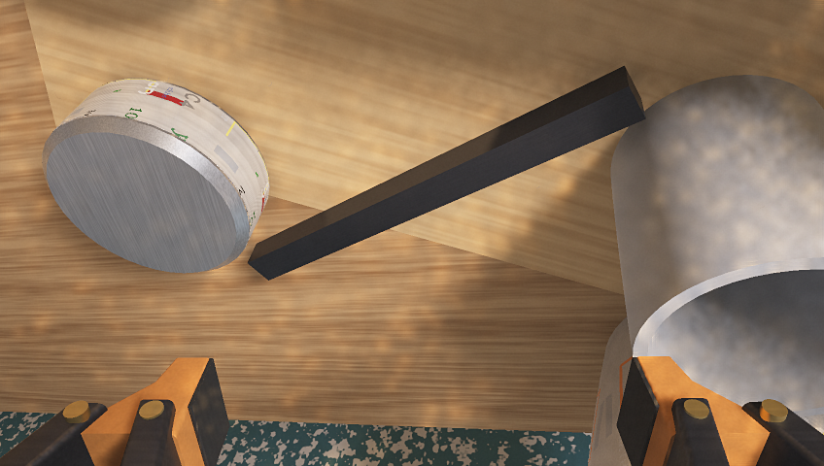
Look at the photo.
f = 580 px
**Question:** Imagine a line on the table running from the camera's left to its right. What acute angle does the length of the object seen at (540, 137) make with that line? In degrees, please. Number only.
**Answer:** 36

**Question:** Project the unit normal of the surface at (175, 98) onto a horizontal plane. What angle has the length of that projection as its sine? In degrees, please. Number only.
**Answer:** 90

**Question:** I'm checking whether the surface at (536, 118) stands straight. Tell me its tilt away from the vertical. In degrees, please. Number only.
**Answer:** 0

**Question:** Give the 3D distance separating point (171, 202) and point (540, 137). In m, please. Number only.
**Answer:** 0.145

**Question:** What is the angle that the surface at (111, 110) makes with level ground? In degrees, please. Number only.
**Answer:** 90

